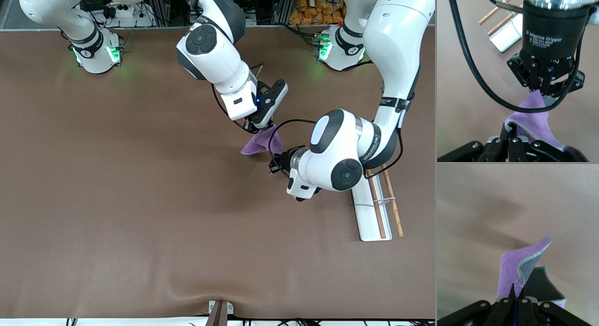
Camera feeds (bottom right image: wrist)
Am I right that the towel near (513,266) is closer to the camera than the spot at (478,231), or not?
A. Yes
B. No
A
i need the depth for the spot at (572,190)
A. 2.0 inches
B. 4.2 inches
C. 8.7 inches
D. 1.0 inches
C
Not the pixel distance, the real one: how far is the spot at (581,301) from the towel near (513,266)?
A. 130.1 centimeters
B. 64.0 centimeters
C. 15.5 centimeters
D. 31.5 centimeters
D
